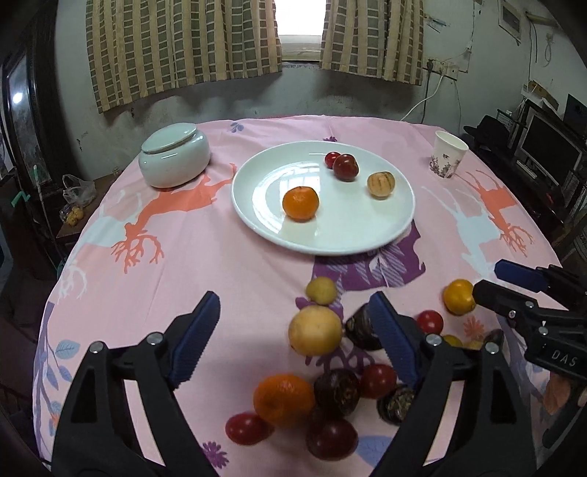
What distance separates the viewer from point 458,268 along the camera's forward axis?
233mm

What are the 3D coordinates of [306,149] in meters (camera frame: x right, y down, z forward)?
(0.024, -0.148, 0.384)

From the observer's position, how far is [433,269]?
23.5 cm

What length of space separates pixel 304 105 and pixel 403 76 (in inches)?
18.61

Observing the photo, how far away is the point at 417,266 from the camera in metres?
0.239

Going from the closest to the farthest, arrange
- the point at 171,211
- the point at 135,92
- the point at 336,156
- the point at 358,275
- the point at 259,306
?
the point at 259,306
the point at 358,275
the point at 171,211
the point at 336,156
the point at 135,92

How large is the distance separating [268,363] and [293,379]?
0.136ft

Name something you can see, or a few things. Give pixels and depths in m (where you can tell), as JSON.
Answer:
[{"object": "paper cup", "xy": [448, 155], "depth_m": 0.319}, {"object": "plate", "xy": [253, 217]}, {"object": "striped melon", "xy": [381, 185], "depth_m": 0.297}, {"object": "lidded jar", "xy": [174, 160], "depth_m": 0.315}, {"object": "tabletop", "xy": [220, 279], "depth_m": 0.230}, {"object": "small tomato", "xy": [331, 159], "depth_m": 0.357}]

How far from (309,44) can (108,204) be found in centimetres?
96.8

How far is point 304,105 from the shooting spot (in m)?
0.922

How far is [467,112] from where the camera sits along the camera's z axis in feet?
2.858

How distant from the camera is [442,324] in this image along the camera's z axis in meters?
0.168

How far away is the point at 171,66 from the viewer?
657 mm

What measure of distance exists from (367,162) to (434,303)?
252 mm

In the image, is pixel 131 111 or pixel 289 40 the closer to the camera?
pixel 289 40

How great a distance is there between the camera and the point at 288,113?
0.950m

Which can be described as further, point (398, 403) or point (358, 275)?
point (358, 275)

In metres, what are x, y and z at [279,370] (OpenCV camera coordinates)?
(-0.012, 0.119, 0.169)
